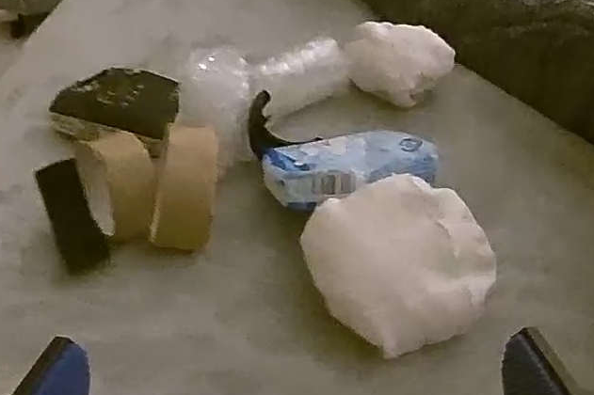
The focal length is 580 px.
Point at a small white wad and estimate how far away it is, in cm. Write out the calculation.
Pixel: (402, 61)
Edges: (350, 39), (440, 80)
Size in pixels = sqrt((440 - 350)^2 + (80 - 39)^2) = 99 px
Physical size ≈ 5.8 cm
Distance from the camera = focal length * physical size / size in pixels = 580 * 5.8 / 99 = 34.0 cm
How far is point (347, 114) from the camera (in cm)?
33.7
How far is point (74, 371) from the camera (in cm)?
10.7
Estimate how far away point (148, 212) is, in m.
0.23
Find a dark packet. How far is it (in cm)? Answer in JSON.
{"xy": [115, 103], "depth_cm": 29.9}
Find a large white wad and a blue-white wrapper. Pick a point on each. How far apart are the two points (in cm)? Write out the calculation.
Large white wad: pixel (397, 263), depth ≈ 20.8 cm
Blue-white wrapper: pixel (350, 166), depth ≈ 25.2 cm
Difference in the image plane ≈ 3.8 cm
Depth difference = 25.2 - 20.8 = 4.4 cm
Total distance = sqrt(difference in the image plane^2 + depth difference^2) = sqrt(3.8^2 + 4.4^2) = 5.8 cm
